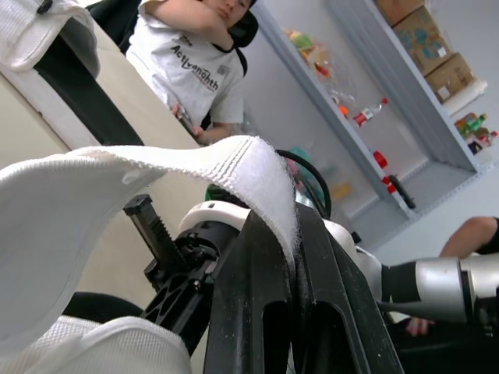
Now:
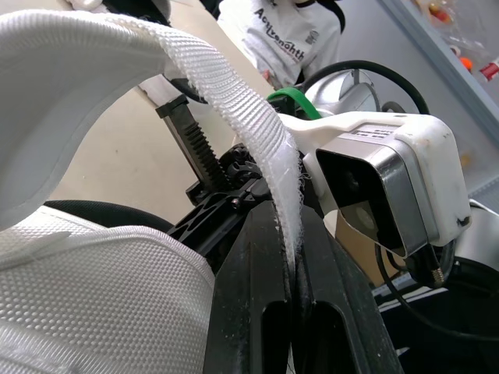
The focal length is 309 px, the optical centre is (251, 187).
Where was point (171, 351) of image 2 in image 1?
out of view
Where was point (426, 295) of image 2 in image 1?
hidden
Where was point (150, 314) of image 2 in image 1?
out of view
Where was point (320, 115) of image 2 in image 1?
hidden
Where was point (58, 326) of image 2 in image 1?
out of view
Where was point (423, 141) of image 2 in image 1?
hidden
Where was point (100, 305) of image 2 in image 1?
out of view
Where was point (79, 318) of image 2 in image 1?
out of view
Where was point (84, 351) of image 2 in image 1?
out of view
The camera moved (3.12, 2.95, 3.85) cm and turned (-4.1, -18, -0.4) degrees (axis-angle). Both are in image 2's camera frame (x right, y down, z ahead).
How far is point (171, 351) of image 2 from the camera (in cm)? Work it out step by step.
In image 1: out of view, so can't triangulate
Depth ~ 8.4 cm
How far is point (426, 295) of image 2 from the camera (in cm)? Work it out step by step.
In image 1: hidden, so can't triangulate
Depth ~ 27.1 cm
